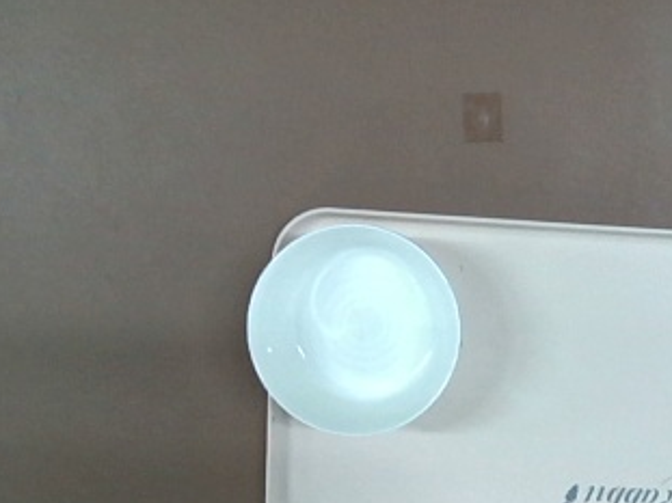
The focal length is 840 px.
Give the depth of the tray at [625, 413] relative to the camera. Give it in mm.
500 mm

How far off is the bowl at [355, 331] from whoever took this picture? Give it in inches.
20.1 in

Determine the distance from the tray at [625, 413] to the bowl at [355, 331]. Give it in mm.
177 mm

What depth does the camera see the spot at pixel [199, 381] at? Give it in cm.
54.4 cm

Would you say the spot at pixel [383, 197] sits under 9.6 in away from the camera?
No

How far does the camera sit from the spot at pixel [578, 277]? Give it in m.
0.504 m

